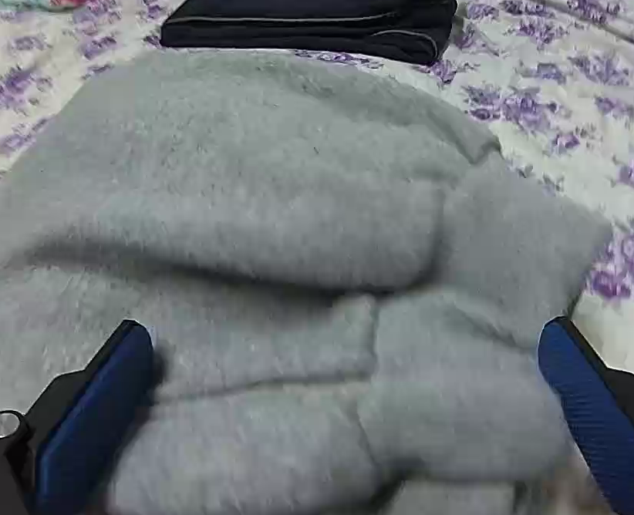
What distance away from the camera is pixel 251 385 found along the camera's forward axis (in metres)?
0.105

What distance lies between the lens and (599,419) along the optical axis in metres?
0.077

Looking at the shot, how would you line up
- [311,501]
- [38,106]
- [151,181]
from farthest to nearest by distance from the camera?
1. [38,106]
2. [151,181]
3. [311,501]

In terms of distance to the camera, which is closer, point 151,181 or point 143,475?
point 143,475

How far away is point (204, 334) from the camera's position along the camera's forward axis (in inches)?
4.50

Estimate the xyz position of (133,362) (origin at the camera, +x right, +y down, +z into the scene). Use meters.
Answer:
(-0.041, 0.025, 0.100)

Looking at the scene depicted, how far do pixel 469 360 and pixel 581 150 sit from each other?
0.757 feet

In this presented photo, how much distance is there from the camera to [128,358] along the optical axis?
0.098 metres

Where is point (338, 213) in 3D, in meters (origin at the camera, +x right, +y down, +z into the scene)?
(0.005, -0.011, 0.115)

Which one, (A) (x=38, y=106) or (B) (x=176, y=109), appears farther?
(A) (x=38, y=106)

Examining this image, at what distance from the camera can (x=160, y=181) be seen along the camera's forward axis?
135mm

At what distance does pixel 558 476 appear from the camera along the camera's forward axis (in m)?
0.127

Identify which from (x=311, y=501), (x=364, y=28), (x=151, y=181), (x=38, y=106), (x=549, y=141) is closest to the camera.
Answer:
(x=311, y=501)

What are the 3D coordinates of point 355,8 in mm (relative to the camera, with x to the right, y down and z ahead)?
(32, -219, 380)

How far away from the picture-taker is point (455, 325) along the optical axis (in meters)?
0.107

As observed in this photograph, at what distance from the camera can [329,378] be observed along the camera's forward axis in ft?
0.334

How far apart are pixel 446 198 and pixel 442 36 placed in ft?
1.089

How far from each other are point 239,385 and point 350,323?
1.16 inches

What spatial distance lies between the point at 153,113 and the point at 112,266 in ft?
0.202

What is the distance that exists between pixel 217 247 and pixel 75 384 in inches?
1.91

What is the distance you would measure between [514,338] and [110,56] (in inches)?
16.17

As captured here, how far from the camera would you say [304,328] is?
0.113 meters

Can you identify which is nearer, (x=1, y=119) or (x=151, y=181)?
(x=151, y=181)
